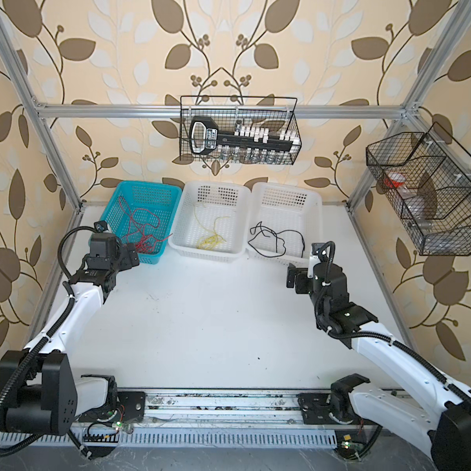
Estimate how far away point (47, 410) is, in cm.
41.0
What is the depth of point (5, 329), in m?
0.830
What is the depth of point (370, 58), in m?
0.824
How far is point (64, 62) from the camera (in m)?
0.840
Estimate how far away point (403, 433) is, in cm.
51.7
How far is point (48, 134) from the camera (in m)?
1.001
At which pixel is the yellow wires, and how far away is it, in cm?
(213, 240), 108.4 cm
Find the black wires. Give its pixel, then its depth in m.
(277, 233), 1.103 m
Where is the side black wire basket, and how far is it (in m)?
(448, 207), 0.737 m
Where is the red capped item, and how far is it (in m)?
(393, 180), 0.820 m
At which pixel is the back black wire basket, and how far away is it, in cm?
(234, 129), 82.0 cm
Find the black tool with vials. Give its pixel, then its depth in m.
(248, 143), 0.838 m
